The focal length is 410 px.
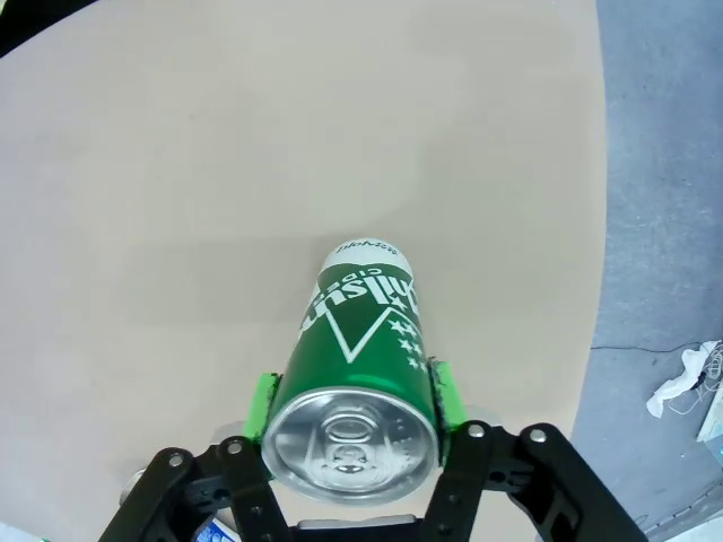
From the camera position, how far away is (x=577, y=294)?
24.5 centimetres

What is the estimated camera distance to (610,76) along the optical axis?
0.932 meters

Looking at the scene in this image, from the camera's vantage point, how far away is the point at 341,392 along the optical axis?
10.0 cm

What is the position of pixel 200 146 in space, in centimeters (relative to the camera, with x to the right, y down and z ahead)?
(-9.0, -7.4, 20.9)

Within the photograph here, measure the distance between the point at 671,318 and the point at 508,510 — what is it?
1359 millimetres

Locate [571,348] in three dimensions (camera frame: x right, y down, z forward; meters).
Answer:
(0.150, 0.050, 0.261)

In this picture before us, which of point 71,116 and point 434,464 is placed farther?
point 71,116

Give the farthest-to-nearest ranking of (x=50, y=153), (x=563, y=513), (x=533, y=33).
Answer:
(x=50, y=153)
(x=533, y=33)
(x=563, y=513)

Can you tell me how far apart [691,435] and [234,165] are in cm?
233.8

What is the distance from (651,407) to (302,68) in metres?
1.826

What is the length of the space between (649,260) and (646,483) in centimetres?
137.3

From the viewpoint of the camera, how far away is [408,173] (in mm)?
215

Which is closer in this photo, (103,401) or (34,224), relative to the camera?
(34,224)

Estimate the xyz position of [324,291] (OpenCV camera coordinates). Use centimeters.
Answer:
(-1.4, 0.5, 15.6)

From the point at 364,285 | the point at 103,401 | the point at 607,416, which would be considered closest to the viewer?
the point at 364,285

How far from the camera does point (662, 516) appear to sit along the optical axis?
176.7cm

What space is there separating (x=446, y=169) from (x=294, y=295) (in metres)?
0.115

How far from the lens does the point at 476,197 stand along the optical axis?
220mm

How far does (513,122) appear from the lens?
0.668 feet

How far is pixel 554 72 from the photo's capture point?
0.629 feet

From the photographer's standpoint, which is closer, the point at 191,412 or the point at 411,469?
the point at 411,469

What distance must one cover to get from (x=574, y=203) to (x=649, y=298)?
1.319m

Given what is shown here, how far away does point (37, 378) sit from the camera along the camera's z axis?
277 millimetres
